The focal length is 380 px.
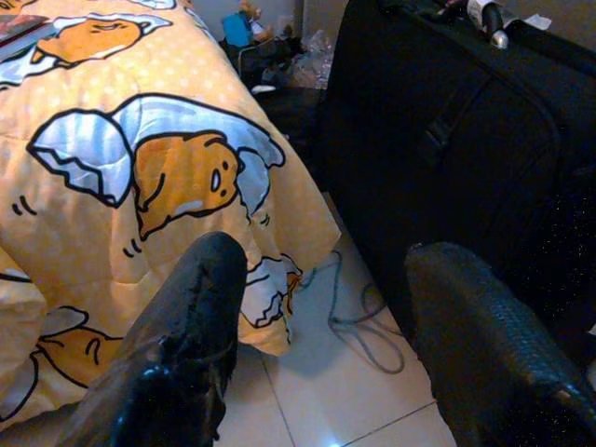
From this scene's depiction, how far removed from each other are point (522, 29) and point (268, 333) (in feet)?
2.19

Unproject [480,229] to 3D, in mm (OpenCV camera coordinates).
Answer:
(282, 18, 574)

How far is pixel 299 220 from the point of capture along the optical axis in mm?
614

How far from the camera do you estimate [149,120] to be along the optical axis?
0.45m

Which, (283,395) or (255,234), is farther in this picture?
(283,395)

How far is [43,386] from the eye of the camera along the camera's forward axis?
546mm

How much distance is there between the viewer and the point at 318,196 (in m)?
0.61

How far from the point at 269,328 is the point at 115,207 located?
0.32 metres

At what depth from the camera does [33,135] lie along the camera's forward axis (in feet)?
1.35

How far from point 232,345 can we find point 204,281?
1.4 cm

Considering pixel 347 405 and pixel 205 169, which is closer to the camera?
pixel 205 169

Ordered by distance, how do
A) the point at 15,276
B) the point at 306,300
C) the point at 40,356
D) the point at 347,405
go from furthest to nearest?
the point at 306,300, the point at 347,405, the point at 40,356, the point at 15,276

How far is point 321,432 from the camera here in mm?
712

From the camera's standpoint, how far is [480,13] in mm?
629

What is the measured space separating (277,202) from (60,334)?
357mm

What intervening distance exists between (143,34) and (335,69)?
1.774 ft

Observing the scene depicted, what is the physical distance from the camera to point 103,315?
1.688ft

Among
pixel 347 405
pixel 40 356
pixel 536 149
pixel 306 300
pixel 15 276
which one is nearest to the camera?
pixel 15 276

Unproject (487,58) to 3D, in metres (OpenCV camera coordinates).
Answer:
(0.277, -0.230, 0.541)

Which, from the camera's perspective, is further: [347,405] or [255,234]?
[347,405]

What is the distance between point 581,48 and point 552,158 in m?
0.23

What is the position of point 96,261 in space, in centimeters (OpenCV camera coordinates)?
(-24.8, 5.4, 46.8)

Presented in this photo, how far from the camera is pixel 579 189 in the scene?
0.48 metres
